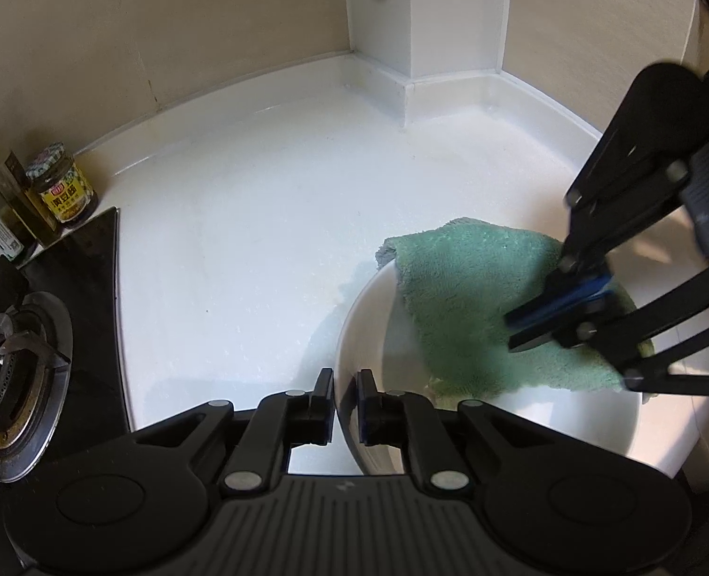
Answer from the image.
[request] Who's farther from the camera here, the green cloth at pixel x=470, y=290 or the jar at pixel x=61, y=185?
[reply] the jar
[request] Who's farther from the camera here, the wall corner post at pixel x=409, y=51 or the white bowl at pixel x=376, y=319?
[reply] the wall corner post
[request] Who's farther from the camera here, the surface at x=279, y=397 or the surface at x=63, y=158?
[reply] the surface at x=63, y=158
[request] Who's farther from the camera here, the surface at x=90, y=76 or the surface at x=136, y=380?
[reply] the surface at x=90, y=76
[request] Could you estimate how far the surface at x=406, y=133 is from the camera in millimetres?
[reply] 373 mm
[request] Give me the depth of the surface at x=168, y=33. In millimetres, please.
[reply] 296 mm
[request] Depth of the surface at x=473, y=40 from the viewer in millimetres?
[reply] 333 mm
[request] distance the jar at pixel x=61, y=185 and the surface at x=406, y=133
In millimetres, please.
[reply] 413 mm
